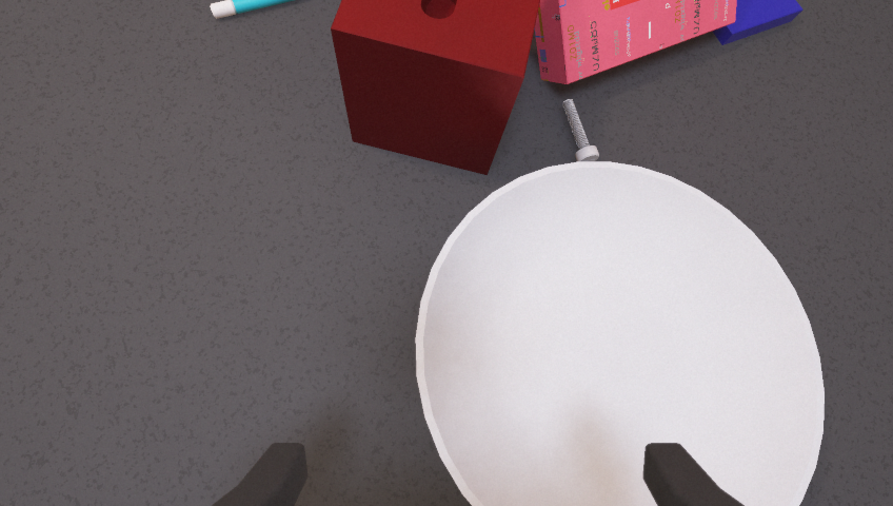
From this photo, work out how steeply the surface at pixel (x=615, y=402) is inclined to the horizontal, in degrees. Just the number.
0
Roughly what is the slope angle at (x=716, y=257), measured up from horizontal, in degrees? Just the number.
44
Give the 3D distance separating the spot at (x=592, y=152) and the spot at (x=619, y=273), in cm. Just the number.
6.3
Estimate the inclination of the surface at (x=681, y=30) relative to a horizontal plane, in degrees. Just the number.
45
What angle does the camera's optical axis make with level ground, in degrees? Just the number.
72
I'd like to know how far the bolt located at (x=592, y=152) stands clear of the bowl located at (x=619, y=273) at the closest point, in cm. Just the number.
2.5
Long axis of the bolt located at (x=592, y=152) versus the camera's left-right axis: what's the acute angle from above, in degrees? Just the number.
76
